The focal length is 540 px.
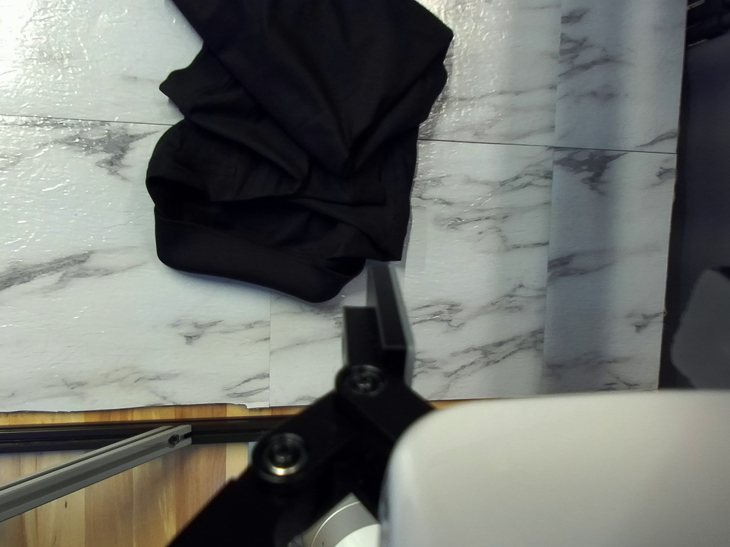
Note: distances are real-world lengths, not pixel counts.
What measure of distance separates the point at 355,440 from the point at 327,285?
423mm

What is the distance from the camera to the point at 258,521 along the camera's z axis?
0.084 meters

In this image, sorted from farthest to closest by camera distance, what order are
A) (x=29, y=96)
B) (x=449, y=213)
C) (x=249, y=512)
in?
(x=449, y=213) > (x=29, y=96) > (x=249, y=512)

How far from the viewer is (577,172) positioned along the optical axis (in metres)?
0.615

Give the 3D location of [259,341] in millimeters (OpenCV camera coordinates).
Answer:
(-106, 68, 529)

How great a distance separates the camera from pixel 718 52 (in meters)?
0.624

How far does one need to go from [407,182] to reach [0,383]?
0.431 m

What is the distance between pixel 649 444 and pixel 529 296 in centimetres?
55.7

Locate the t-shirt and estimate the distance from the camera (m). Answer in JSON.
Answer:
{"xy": [302, 132], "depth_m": 0.493}

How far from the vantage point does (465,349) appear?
0.593m

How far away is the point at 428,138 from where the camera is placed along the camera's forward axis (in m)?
0.564

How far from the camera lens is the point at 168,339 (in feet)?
1.651

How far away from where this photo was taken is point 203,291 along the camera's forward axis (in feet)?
1.673

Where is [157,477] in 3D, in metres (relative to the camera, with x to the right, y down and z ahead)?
(-0.206, 0.203, 0.516)

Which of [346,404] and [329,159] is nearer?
[346,404]

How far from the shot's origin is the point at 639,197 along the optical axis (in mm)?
640

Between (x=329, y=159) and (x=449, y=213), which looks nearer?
(x=329, y=159)

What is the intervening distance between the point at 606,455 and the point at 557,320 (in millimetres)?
582
